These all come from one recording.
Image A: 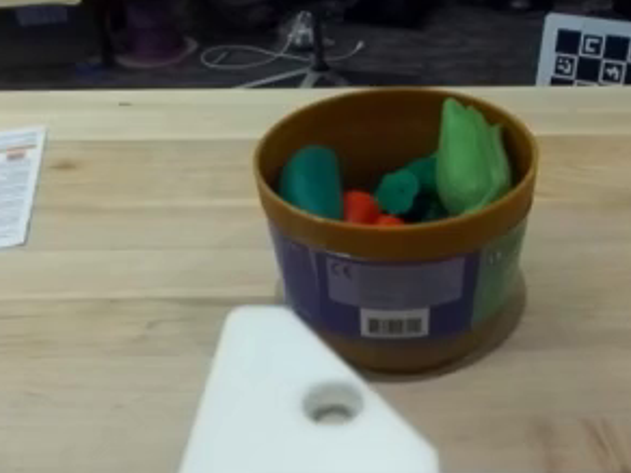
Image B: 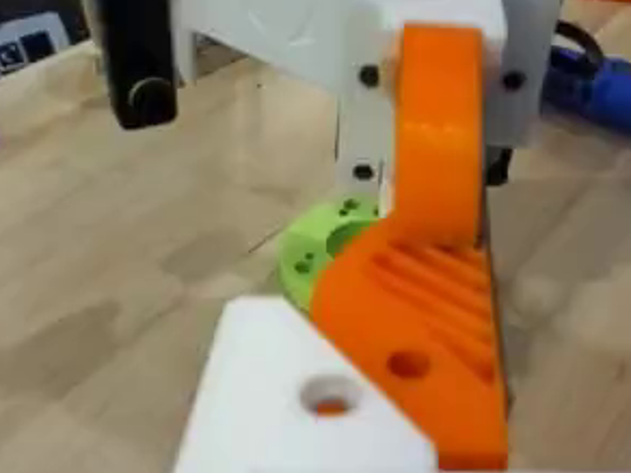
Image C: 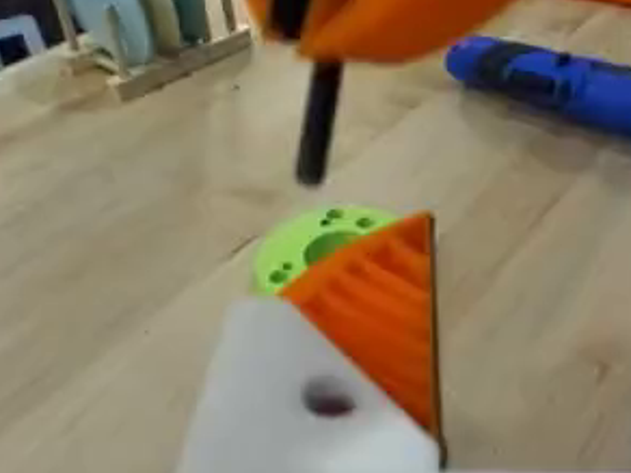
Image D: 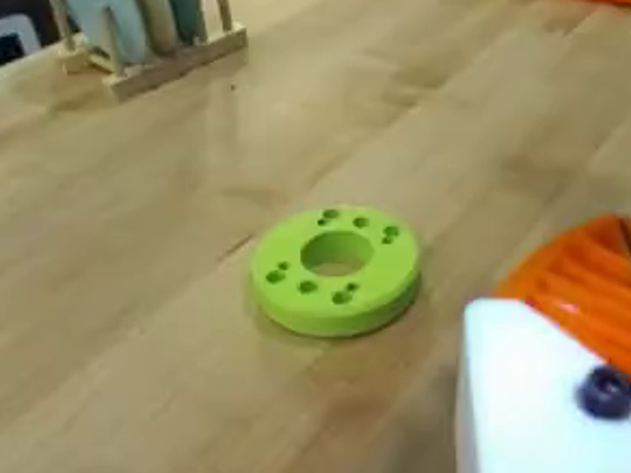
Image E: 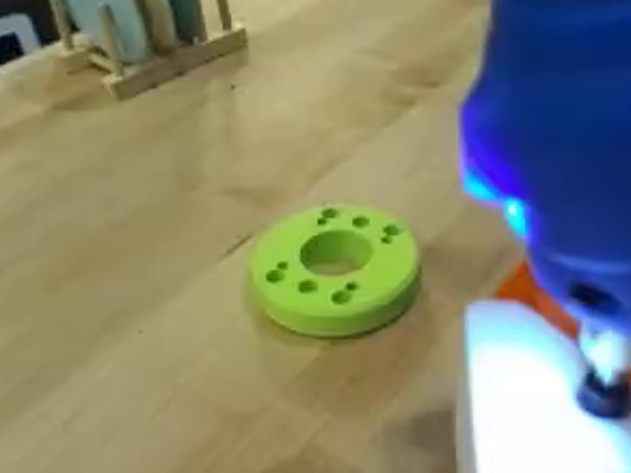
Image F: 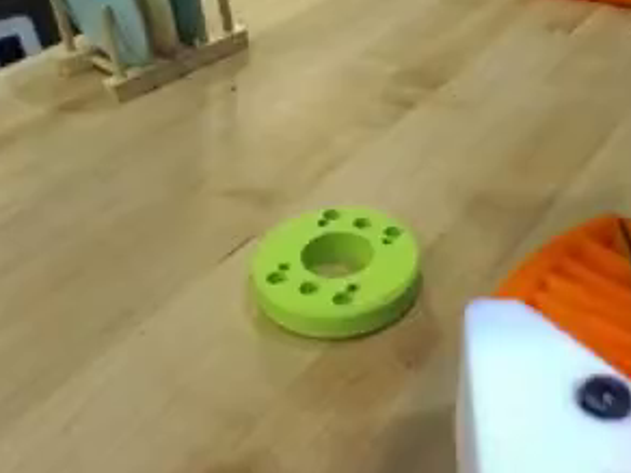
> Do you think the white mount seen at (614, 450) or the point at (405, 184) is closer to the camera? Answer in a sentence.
Of the white mount seen at (614, 450) and the point at (405, 184), the camera is closer to the white mount seen at (614, 450).
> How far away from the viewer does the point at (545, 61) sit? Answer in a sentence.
From where the picture was taken, the point at (545, 61) is about 613 mm away.
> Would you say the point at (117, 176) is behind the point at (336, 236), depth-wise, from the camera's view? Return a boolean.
true
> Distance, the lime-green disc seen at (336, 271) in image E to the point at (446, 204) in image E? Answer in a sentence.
The segment joining the lime-green disc seen at (336, 271) in image E and the point at (446, 204) in image E has a length of 89 mm.
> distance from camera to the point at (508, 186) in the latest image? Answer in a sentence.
The distance from the camera to the point at (508, 186) in the latest image comes out to 485 mm.
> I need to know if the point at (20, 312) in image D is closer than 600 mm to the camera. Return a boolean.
true
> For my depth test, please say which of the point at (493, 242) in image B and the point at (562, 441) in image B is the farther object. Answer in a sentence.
Of the pair the point at (493, 242) in image B and the point at (562, 441) in image B, the one farther out is the point at (493, 242) in image B.
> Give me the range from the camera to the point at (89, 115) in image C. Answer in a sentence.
Seen from the camera, the point at (89, 115) in image C lies at a depth of 599 mm.
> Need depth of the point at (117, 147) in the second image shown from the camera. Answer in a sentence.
By my estimate, the point at (117, 147) in the second image shown is 563 mm from the camera.
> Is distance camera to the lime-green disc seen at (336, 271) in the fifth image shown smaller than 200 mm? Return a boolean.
false
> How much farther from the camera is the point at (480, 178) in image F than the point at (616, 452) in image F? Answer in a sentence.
The depth of the point at (480, 178) in image F exceeds that of the point at (616, 452) in image F by 391 mm.
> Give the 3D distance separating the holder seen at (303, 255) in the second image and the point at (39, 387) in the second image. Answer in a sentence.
The direct distance between the holder seen at (303, 255) in the second image and the point at (39, 387) in the second image works out to 138 mm.
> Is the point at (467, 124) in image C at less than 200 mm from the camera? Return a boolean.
false
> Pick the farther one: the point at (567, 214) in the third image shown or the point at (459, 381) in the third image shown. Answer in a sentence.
Looking at the point at (567, 214) in the third image shown and the point at (459, 381) in the third image shown, the one further back is the point at (567, 214) in the third image shown.
